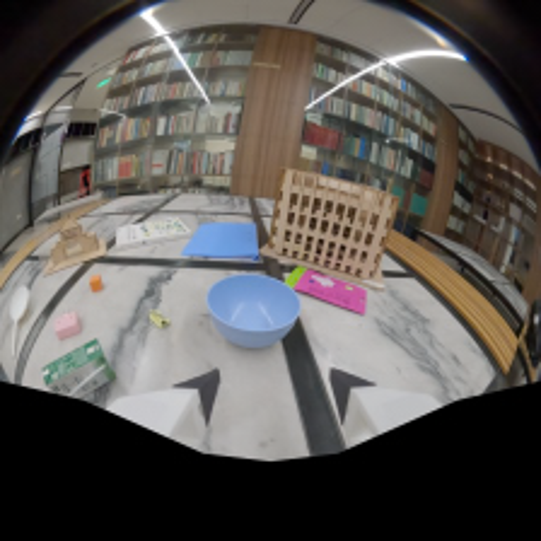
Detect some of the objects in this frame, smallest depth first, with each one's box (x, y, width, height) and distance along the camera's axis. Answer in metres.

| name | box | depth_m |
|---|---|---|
| small yellow toy | [150, 309, 21, 19] | 0.335 |
| orange cube | [89, 275, 15, 17] | 0.364 |
| blue bowl | [208, 275, 91, 73] | 0.388 |
| pink magenta booklet | [295, 270, 72, 44] | 0.511 |
| wooden stand | [261, 169, 138, 118] | 0.577 |
| white patterned book | [116, 217, 75, 32] | 0.688 |
| blue folder | [181, 222, 77, 39] | 0.700 |

